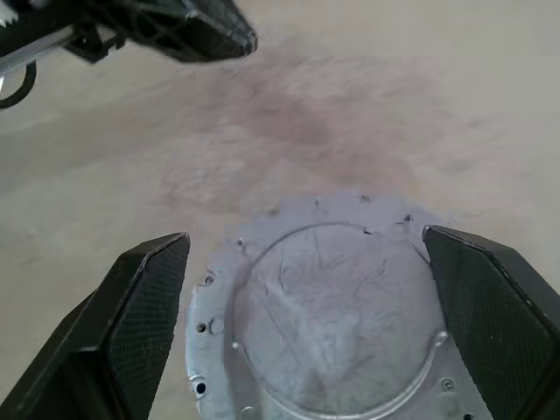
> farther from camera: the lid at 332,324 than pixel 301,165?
Nope.
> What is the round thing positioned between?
It is between the two dark gripper fingers at the lower left and right.
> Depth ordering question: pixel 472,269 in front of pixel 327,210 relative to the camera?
Yep.
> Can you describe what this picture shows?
A gripper's two dark, textured fingers flank a round grey metal-looking plate on a pale, blotchy surface, with another dark mechanical part at the upper left.
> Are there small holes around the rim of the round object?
Yes, several small holes are spaced around its rim.
